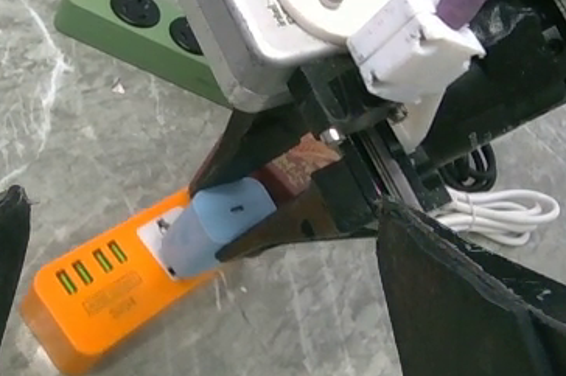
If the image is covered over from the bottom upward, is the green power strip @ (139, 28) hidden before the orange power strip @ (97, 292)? No
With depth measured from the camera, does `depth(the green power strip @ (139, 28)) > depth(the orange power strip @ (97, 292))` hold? Yes
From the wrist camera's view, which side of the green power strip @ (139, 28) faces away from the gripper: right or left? Left
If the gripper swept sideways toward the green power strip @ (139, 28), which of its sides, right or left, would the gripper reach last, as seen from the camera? Left
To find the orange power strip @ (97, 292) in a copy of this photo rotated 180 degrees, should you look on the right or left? Right
